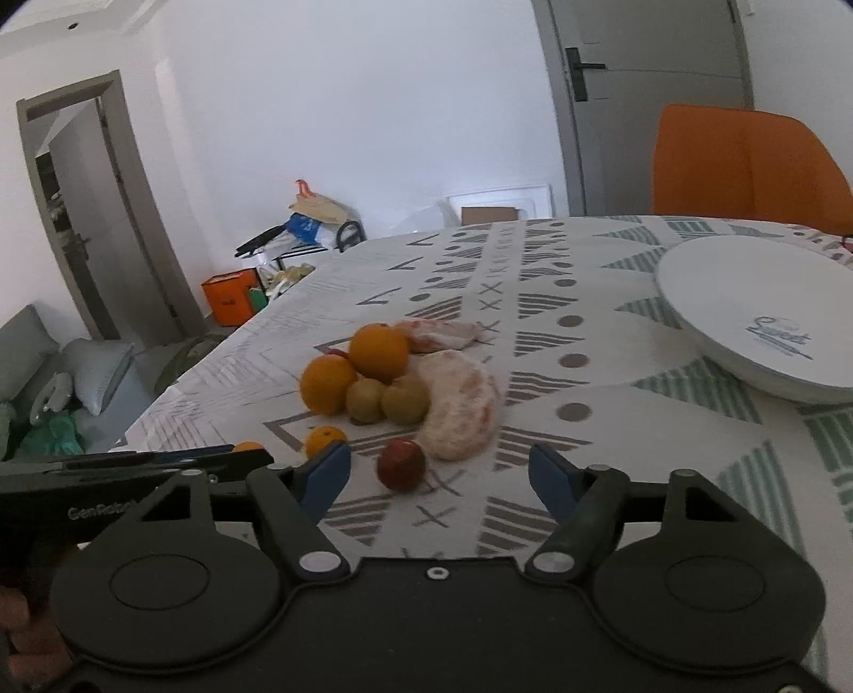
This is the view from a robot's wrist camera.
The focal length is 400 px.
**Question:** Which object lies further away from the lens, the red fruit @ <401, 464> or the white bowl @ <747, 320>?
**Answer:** the white bowl

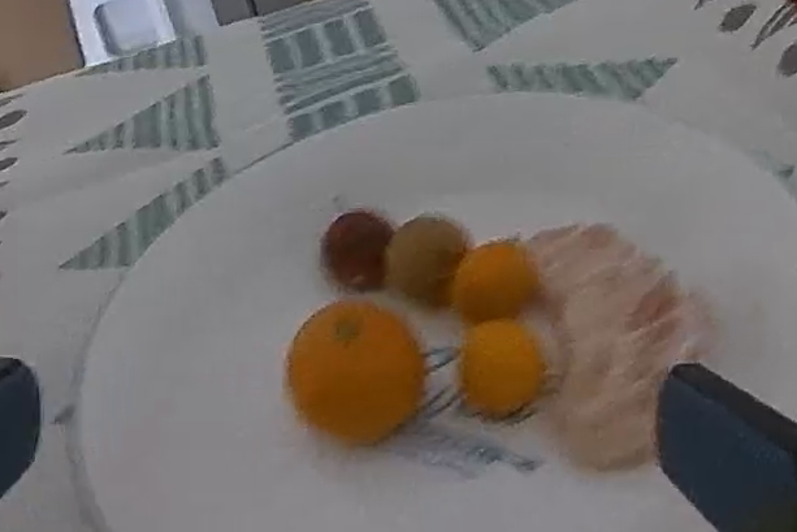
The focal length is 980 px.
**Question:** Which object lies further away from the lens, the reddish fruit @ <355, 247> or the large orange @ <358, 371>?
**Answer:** the reddish fruit

